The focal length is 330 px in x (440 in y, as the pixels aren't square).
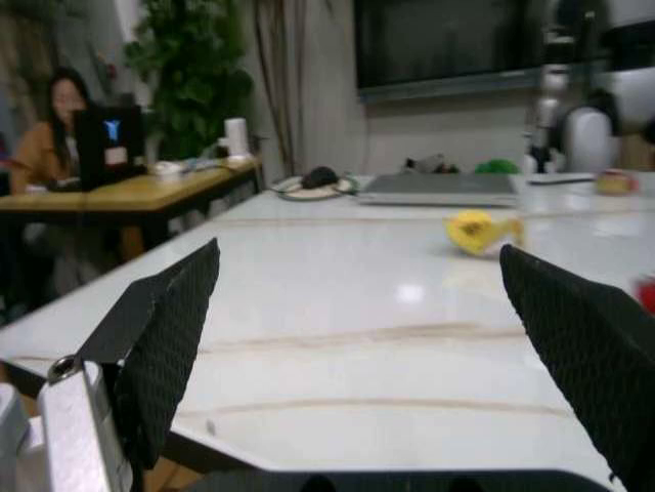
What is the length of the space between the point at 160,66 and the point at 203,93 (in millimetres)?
327

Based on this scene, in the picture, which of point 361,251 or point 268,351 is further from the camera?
point 361,251

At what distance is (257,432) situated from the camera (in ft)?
0.82

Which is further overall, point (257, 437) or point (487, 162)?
point (487, 162)

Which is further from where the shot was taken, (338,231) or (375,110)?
(375,110)

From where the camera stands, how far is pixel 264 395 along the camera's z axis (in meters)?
0.28

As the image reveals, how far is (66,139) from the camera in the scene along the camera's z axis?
185.5 cm

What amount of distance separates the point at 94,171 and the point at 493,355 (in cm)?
168.8

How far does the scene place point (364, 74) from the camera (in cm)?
236.9

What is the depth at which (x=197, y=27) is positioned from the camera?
2.46 m

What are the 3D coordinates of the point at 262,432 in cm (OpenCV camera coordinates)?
(-4.8, 10.4, 24.9)

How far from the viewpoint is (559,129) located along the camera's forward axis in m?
0.89

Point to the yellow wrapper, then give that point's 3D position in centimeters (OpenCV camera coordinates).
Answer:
(479, 233), at (20.5, -1.5, 44.2)

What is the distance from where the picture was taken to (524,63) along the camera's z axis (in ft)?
6.52

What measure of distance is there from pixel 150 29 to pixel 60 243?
148.3cm

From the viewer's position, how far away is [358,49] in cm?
234.0

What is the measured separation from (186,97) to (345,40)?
1222 millimetres

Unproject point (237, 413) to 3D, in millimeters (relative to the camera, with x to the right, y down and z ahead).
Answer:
(-71, 100, 267)
